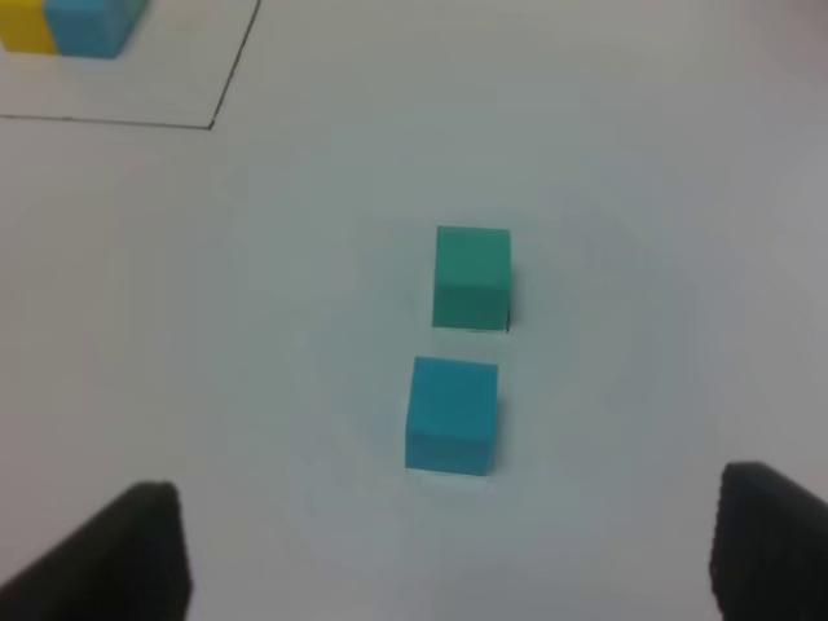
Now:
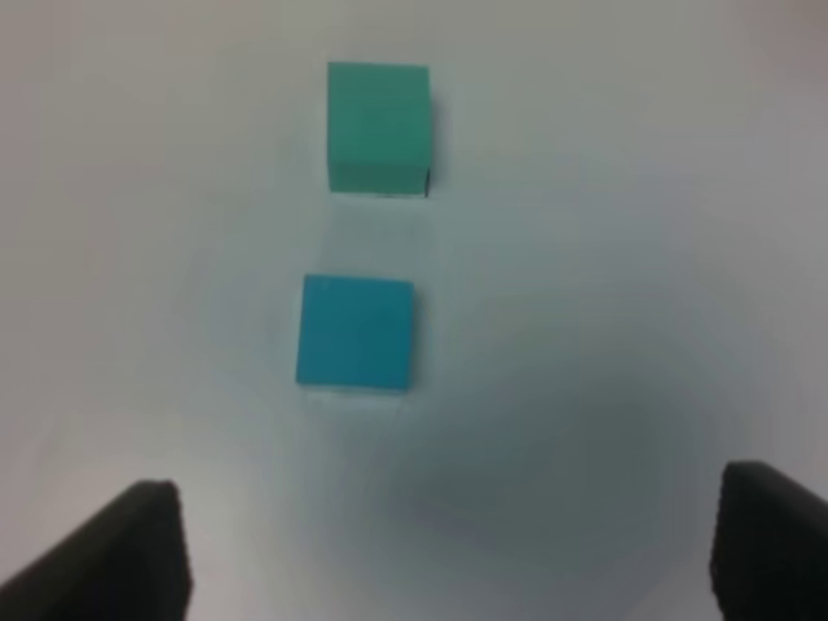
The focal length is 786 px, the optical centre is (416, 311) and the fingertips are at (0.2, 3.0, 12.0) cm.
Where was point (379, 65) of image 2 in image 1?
[474, 230]
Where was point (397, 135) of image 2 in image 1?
[486, 271]
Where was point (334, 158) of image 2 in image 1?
[439, 286]
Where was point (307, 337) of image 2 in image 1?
[416, 399]
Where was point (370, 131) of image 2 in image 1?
[466, 268]
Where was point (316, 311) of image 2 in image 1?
[423, 381]
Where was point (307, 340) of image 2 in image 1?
[416, 402]
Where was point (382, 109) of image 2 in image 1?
[475, 255]
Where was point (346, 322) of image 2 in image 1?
[446, 390]
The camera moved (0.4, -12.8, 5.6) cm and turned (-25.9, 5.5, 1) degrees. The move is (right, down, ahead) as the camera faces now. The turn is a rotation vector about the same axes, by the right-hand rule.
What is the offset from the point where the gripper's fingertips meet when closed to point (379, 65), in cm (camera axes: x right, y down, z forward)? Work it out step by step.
In image 1: (474, 230)
Lens distortion: small
Without the rotation = (474, 230) rotated by (25.9, -5.5, -1) degrees = (395, -176)
Parallax in y = -176 − 65 = -241 px
Pixels from centre = -176 − 311 = -487 px
Depth = (focal length × move down − pixels from centre × move ahead) ÷ parallax = (786 × (-12.8) − (-487) × 5.6) ÷ (-241) = (-10060.8 − (-2727.2)) ÷ (-241) = -7333.6 ÷ (-241) = 30.4 cm
Right of the camera = (x − centre x) × depth ÷ focal length = (379 − 416) × 30.4 ÷ 786 = -1.4 cm
Down from the camera = (y − centre y) × depth ÷ focal length = (65 − 311) × 30.4 ÷ 786 = -9.5 cm
From the fingertips = (right, down, depth) − fingertips = (-1.4, -9.5, 30.4) − (0.2, 3.0, 12.0) = (-1.6, -12.5, 18.4) cm
Would closing now pinch that exact spot? no
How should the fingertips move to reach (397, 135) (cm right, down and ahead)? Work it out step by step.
In image 1: (486, 271)
Lens distortion: small
Without the rotation = (486, 271) rotated by (25.9, -5.5, -1) degrees = (409, -121)
Parallax in y = -121 − 135 = -256 px
Pixels from centre = -121 − 311 = -432 px
Depth = (focal length × move down − pixels from centre × move ahead) ÷ parallax = (786 × (-12.8) − (-432) × 5.6) ÷ (-256) = (-10060.8 − (-2419.2)) ÷ (-256) = -7641.6 ÷ (-256) = 29.9 cm
Right of the camera = (x − centre x) × depth ÷ focal length = (397 − 416) × 29.9 ÷ 786 = -0.7 cm
Down from the camera = (y − centre y) × depth ÷ focal length = (135 − 311) × 29.9 ÷ 786 = -6.7 cm
From the fingertips = (right, down, depth) − fingertips = (-0.7, -6.7, 29.9) − (0.2, 3.0, 12.0) = (-0.9, -9.7, 17.9) cm
Would closing now pinch that exact spot? no
